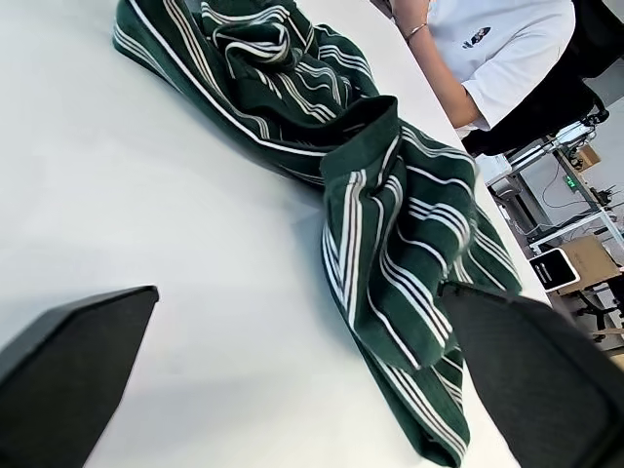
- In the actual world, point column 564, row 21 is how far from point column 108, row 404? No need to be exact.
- 43 in
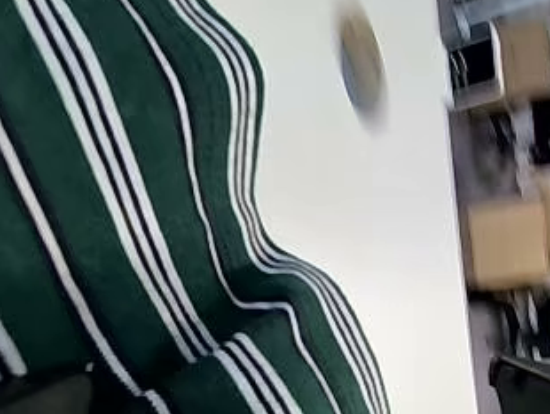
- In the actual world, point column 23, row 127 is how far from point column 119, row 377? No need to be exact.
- 2 in
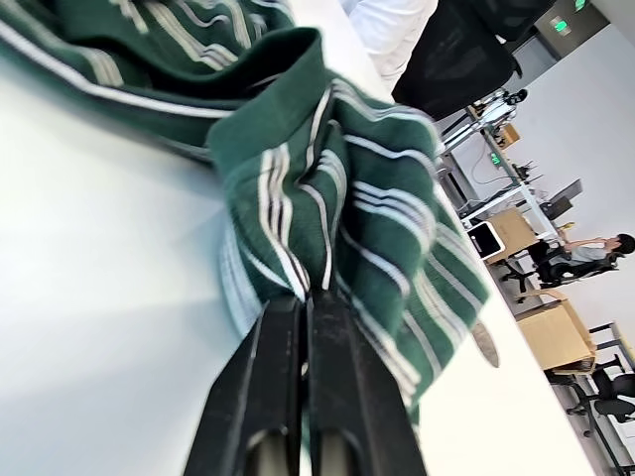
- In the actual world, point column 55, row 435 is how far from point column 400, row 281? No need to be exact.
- 4 in
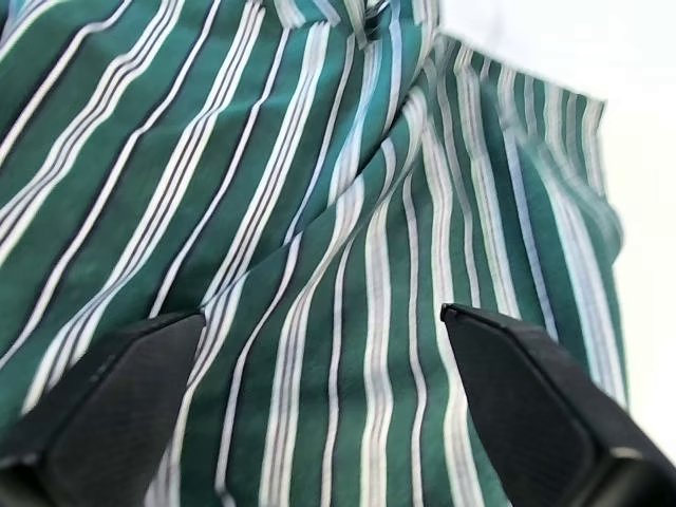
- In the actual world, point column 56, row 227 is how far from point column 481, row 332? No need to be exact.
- 5 in
